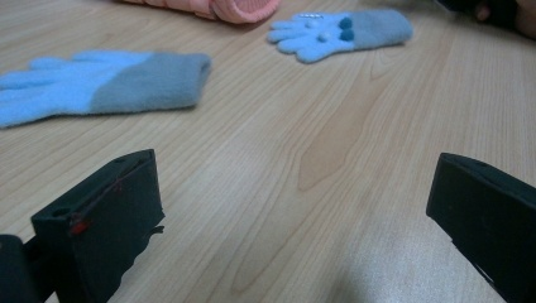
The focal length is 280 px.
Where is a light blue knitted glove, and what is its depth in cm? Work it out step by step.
Location: (317, 34)
Endpoints: (268, 39), (411, 33)
Apparent size = sqrt((411 - 268)^2 + (39 - 33)^2) = 143 px
Real size: about 13.4 cm
Depth = focal length * real size / apparent size = 280 * 13.4 / 143 = 26.2 cm
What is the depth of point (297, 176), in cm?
15.0
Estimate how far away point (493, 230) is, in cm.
6.6
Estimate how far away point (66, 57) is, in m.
0.219
